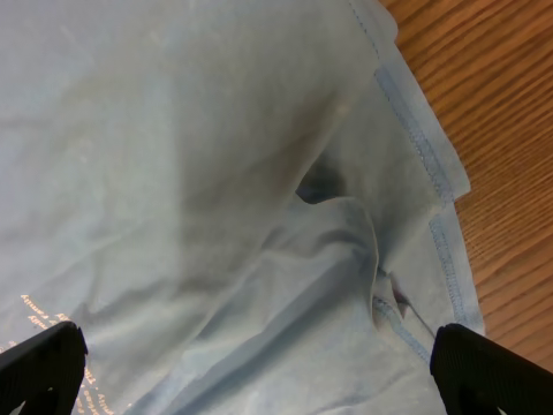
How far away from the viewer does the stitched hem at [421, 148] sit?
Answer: roughly 19.5 cm
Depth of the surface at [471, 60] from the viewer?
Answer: roughly 17.9 cm
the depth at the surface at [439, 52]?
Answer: roughly 17.8 cm
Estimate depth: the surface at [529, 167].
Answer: roughly 19.8 cm
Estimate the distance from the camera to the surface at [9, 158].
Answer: roughly 19.7 cm
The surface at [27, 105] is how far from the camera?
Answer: roughly 18.6 cm
